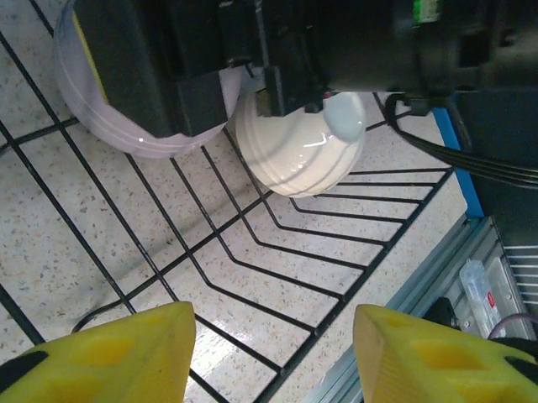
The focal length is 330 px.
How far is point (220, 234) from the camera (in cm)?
26.8
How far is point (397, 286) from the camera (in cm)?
38.9
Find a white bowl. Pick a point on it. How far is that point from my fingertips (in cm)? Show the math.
Where the fingertips would meet: at (273, 321), depth: about 9.3 cm
White bowl: at (299, 153), depth: about 23.4 cm
Ahead = object depth - fingertip depth = 23.4 - 9.3 = 14.1 cm
Right of the fingertips: about 2.1 cm
Down from the fingertips: about -6.8 cm
Total distance = sqrt(ahead^2 + right^2 + down^2) = sqrt(14.1^2 + 2.1^2 + (-6.8)^2) = 15.8 cm
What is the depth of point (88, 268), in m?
0.211
